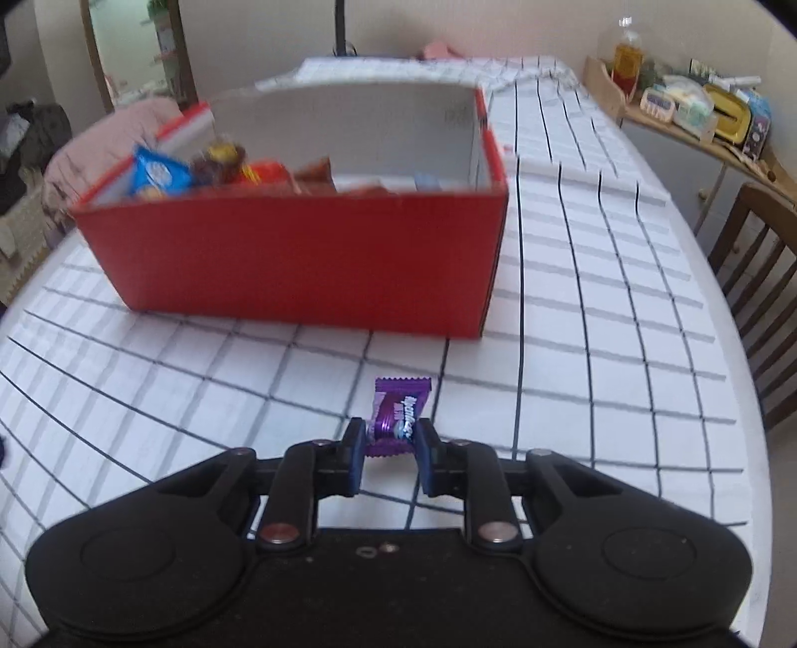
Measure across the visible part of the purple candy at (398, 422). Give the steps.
Real span ~ 3.1 cm
Edges: (394, 454), (404, 378)
Apparent span = sqrt((404 - 394)**2 + (454 - 378)**2) = 77 px
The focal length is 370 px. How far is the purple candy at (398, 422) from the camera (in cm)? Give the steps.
Depth = focal length * real span / apparent span = 370 * 3.1 / 77 = 14.9 cm
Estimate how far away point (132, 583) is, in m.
0.036
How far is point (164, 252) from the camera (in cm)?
19.4
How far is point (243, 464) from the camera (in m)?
0.083
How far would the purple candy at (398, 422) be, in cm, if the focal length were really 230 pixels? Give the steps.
Depth = focal length * real span / apparent span = 230 * 3.1 / 77 = 9.3 cm
